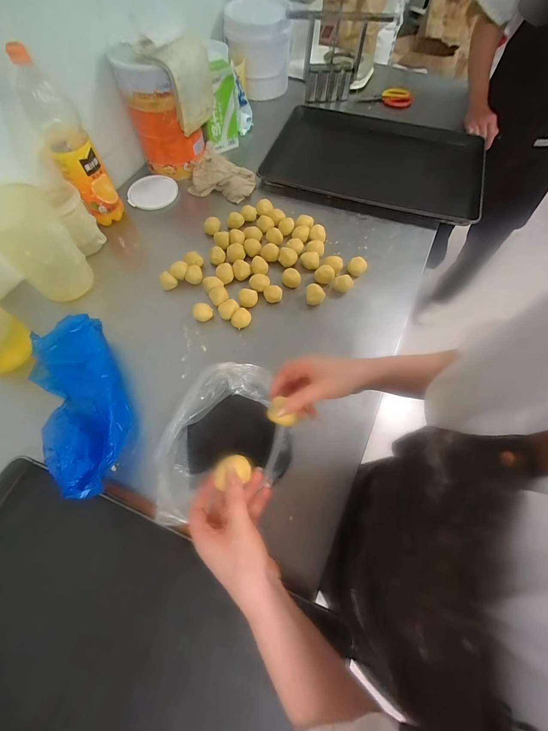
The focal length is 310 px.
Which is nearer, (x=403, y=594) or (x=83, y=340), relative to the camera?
(x=403, y=594)

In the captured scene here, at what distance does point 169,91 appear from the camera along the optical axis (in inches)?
27.06

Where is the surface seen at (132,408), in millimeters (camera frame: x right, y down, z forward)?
(-266, 79, 586)

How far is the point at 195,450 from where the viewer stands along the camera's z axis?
52.6cm

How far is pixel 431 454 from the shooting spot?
31.0 cm

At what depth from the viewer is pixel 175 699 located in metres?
0.493

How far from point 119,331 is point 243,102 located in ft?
2.533

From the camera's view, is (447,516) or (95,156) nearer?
(447,516)

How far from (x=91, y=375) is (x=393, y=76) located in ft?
5.548

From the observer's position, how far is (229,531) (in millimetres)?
327

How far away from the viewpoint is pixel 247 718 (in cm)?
49.3

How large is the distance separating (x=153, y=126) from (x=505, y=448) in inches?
38.28

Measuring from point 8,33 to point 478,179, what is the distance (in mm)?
1423

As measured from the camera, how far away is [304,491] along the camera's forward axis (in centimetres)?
58.0

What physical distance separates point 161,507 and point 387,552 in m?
0.293

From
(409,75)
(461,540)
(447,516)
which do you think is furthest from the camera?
(409,75)

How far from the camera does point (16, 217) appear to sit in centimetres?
54.5

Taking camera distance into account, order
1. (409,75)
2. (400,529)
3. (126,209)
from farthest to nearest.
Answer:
(409,75) → (126,209) → (400,529)

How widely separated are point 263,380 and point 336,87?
1085mm

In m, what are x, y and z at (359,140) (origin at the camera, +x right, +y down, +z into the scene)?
(0.304, -0.805, 1.102)

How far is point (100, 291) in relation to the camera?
0.778 meters

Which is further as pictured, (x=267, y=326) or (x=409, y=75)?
(x=409, y=75)

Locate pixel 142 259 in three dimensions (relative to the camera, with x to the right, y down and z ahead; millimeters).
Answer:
(-378, -305, 892)
